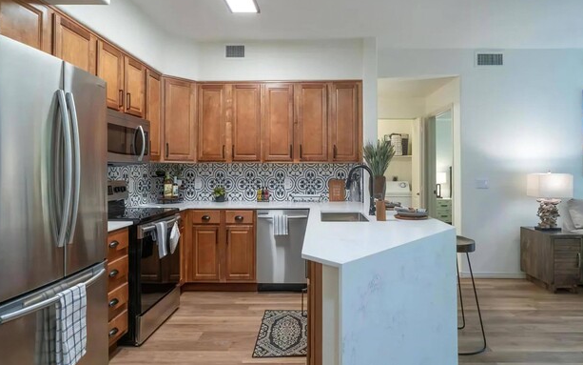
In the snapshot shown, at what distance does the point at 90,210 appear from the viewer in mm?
1787

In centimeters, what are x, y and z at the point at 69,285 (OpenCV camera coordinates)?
(-102, 48, 162)

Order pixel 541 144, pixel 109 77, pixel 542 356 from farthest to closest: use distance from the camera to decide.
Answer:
pixel 541 144 > pixel 109 77 > pixel 542 356

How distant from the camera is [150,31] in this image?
352cm

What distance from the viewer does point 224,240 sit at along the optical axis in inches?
146

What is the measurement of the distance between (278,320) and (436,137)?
4.24m

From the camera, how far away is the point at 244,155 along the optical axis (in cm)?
405

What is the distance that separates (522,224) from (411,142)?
2975 millimetres

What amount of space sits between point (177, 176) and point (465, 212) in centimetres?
357

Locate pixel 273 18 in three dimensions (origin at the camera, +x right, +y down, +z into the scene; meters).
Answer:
(-0.18, -1.63, 3.45)

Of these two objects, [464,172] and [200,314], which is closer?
[200,314]

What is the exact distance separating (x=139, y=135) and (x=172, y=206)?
3.12 feet

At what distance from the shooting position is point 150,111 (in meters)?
3.56

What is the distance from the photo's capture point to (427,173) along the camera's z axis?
5689 millimetres

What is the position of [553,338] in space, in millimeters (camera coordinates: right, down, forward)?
(2012, 1195, 2624)

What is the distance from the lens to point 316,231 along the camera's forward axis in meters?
1.93

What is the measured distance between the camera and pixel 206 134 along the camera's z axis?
13.3ft

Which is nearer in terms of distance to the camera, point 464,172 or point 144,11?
point 144,11

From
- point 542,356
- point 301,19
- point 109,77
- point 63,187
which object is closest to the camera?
point 63,187

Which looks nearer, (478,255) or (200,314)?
(200,314)

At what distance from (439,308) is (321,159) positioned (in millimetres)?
2469

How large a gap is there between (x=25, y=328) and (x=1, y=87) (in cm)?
93

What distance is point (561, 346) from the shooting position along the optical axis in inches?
98.6
